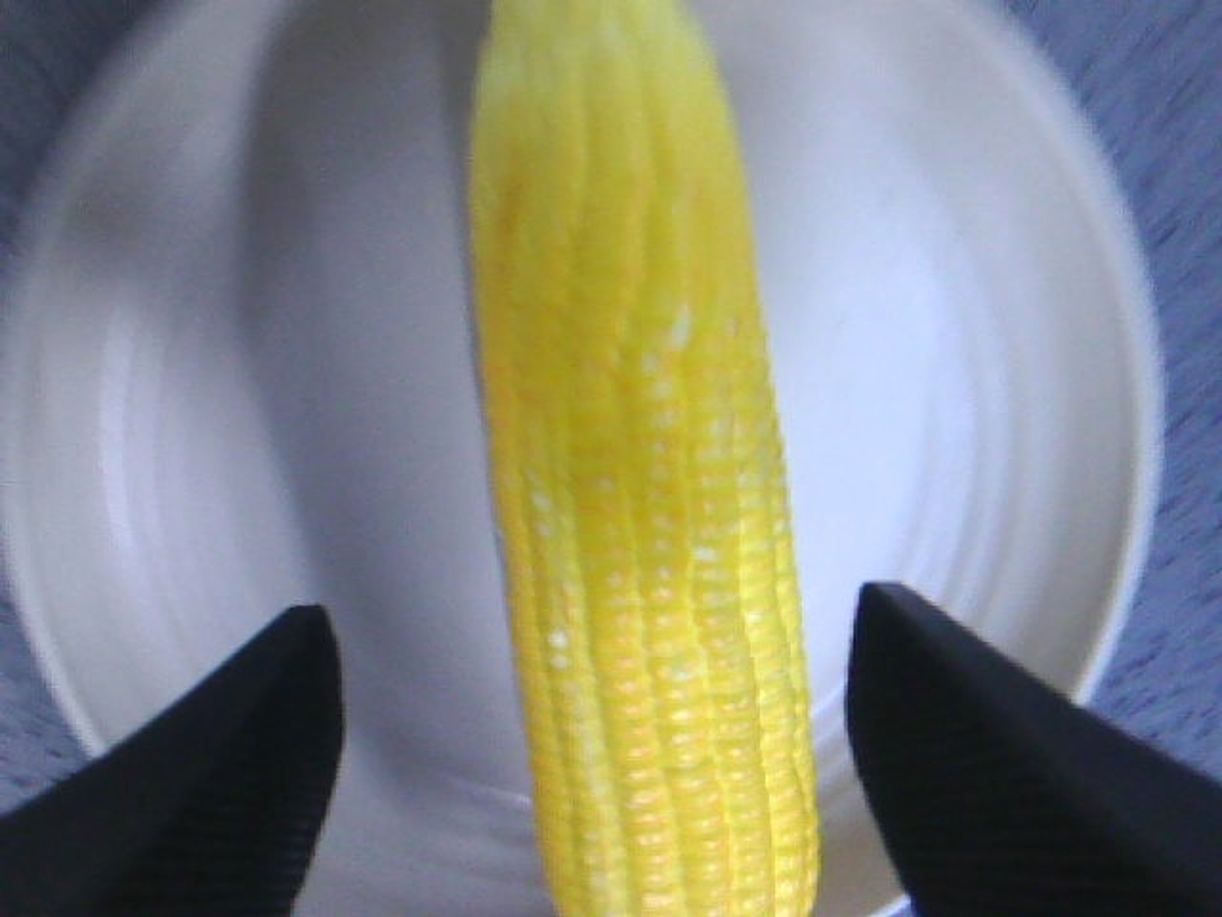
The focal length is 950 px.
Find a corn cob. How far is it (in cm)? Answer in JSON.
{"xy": [642, 501], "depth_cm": 13.3}
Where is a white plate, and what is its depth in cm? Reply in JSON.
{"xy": [243, 415], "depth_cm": 17.9}
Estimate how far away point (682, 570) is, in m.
0.136
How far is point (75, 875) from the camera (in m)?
0.064
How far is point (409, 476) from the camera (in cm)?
18.3
